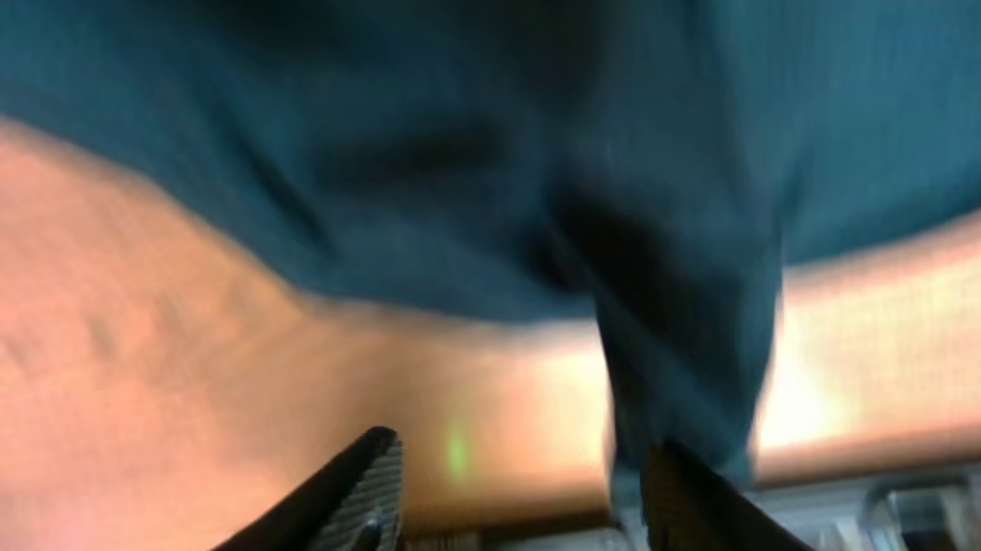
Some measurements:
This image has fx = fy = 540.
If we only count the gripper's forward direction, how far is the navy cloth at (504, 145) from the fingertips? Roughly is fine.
~3in

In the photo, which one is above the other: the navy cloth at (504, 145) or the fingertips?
the navy cloth at (504, 145)

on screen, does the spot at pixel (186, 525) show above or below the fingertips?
below

